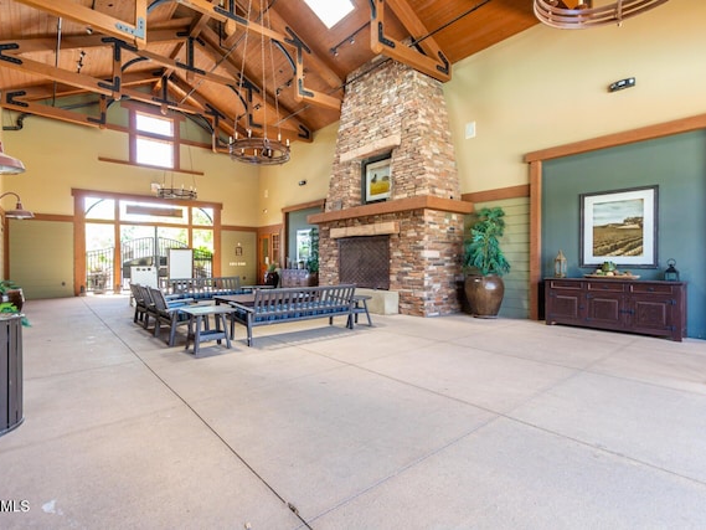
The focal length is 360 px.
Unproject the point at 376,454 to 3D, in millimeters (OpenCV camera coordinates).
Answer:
(132, 1090, 2091)

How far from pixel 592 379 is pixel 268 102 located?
1205 centimetres

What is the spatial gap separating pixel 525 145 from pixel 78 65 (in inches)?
451

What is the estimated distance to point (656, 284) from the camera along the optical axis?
17.1 ft

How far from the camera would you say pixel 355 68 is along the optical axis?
9495 millimetres

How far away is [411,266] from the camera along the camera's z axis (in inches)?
299

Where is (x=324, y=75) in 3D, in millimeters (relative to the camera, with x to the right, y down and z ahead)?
(-790, -5148, 9820)

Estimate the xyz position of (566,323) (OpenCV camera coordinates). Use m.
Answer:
(3.52, 0.97, 6.17)

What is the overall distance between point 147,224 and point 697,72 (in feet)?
48.8

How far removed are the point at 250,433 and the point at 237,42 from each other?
422 inches

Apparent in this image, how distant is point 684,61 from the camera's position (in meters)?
5.43

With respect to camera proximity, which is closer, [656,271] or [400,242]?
[656,271]

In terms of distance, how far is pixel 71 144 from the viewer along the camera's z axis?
1172 centimetres

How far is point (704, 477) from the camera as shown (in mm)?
1944

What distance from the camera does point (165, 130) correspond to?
44.1 feet

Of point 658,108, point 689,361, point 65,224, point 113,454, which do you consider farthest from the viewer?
point 65,224

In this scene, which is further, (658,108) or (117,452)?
(658,108)

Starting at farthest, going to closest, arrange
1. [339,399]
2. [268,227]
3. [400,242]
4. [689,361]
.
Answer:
[268,227] → [400,242] → [689,361] → [339,399]

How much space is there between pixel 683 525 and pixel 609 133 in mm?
6229

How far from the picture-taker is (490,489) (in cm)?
180

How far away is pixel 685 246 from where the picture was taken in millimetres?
5419

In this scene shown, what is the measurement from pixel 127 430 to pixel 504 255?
7.02 meters
